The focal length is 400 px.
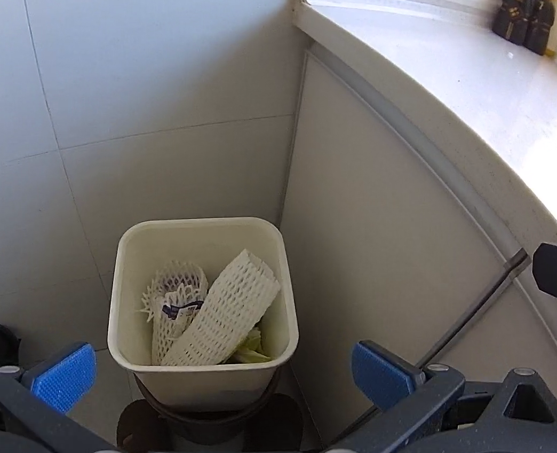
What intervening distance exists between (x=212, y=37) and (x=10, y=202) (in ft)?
1.118

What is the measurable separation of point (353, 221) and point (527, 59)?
0.372 meters

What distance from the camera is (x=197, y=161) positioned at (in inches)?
20.96

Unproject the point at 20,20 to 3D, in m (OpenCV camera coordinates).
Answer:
(-0.254, -0.220, 0.307)

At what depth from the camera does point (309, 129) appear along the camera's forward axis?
51.9 cm

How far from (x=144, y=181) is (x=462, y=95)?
408mm

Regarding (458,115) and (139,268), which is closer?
(458,115)

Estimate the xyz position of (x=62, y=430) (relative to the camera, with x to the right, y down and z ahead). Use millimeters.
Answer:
(-40, 38, 60)

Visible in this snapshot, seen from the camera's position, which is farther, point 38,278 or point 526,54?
point 38,278

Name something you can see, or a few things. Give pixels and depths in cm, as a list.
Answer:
- bin (203, 301): 51.8 cm
- tiled wall (14, 103): 36.6 cm

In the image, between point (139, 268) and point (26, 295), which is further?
point (26, 295)

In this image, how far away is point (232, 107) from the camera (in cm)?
49.5

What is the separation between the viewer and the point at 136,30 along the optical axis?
14.77 inches

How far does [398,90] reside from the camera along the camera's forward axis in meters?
0.322

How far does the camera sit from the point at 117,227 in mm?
558

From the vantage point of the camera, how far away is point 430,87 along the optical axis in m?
0.301

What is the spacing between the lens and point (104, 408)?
0.703m

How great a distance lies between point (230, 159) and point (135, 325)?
10.34 inches
